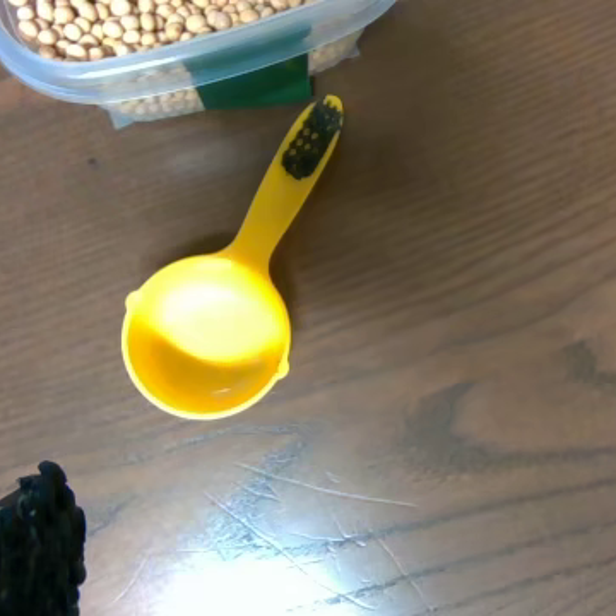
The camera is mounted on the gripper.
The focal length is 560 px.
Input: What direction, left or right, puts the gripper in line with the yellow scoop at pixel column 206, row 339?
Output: left
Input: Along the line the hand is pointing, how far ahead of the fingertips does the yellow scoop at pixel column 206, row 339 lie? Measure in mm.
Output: 129 millimetres
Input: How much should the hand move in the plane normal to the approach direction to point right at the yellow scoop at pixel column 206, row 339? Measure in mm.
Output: left by 54 millimetres; down by 36 millimetres
